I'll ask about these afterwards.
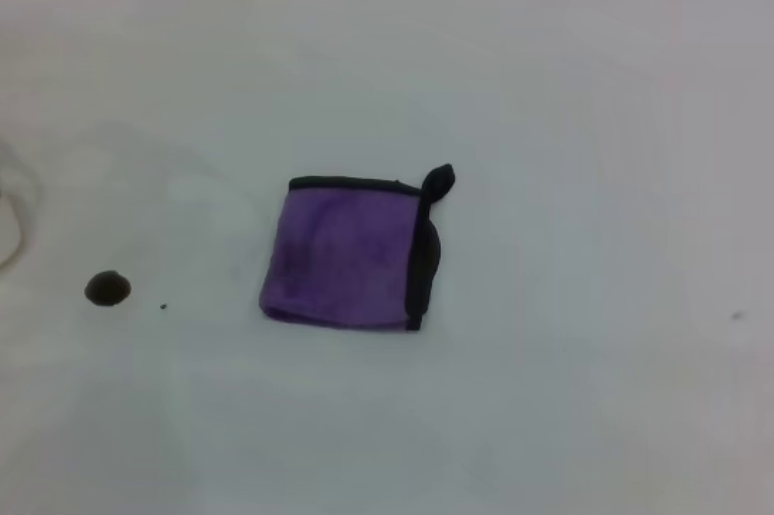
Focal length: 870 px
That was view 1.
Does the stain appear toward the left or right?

left

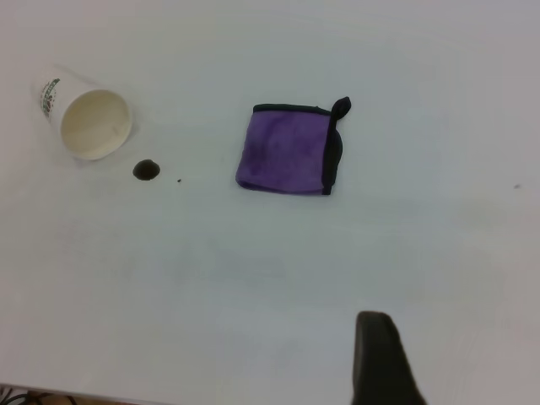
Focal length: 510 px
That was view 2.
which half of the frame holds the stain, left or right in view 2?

left

